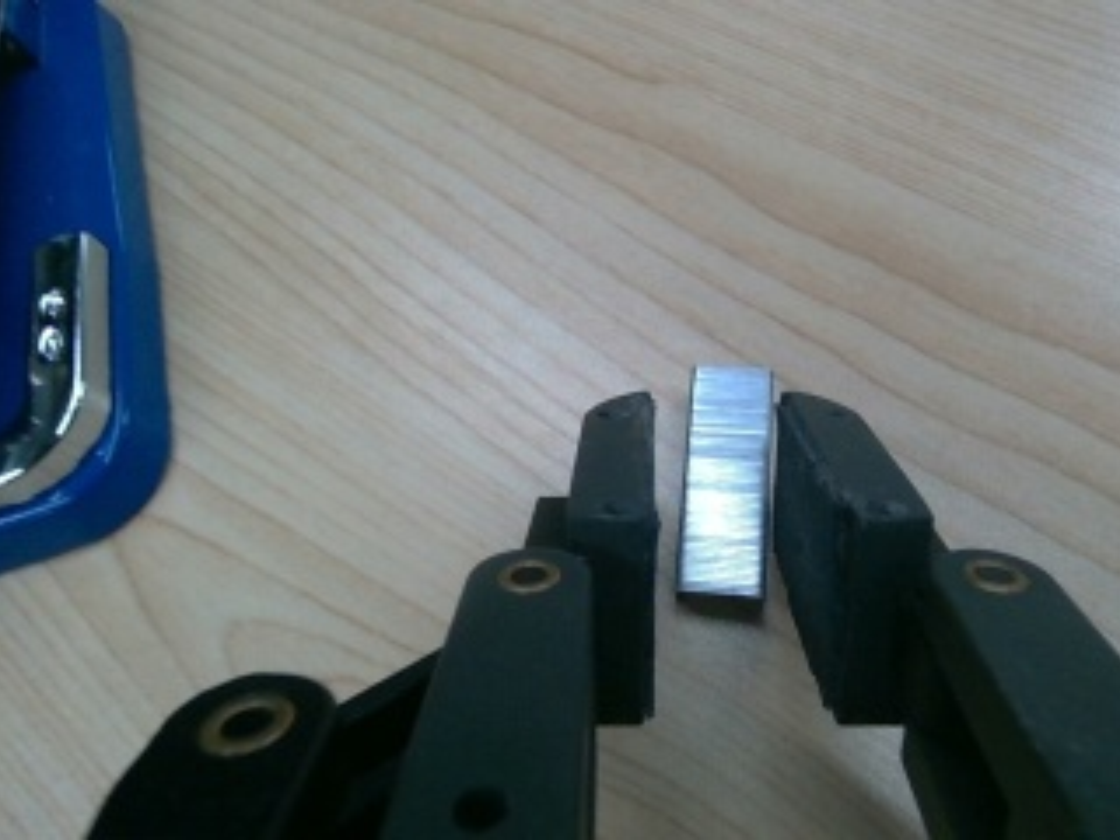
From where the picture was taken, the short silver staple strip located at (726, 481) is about 9.5 centimetres away.
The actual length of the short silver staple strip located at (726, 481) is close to 3.0 centimetres.
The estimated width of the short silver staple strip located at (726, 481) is 1.1 centimetres.
